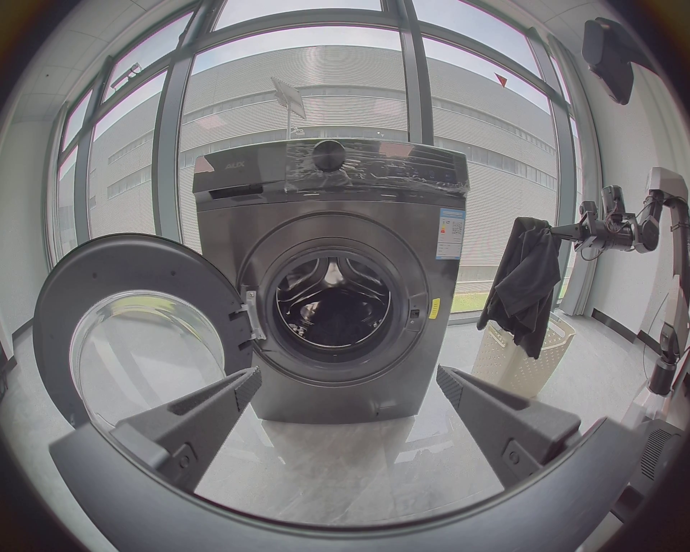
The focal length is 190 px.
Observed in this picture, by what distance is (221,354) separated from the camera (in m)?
0.328

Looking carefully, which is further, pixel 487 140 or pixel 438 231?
pixel 487 140

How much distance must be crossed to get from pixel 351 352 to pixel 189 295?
0.421 metres

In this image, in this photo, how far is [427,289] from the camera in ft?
1.341

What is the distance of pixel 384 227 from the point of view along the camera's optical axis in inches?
14.12

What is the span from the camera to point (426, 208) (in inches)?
13.60

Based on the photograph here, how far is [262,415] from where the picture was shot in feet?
1.757

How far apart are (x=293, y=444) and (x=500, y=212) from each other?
1.641 meters

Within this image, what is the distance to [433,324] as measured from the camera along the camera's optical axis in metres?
0.437

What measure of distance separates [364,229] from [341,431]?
66.8cm

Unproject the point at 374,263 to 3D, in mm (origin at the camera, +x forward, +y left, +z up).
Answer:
(382, -63, 24)

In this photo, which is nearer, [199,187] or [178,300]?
[178,300]

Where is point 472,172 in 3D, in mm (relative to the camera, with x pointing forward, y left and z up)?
(901, -779, 624)

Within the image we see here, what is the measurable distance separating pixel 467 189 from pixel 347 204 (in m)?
0.259

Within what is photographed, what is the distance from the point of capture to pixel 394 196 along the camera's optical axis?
33.3 cm

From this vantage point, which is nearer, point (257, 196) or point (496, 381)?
point (257, 196)

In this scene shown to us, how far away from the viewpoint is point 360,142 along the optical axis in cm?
30.8
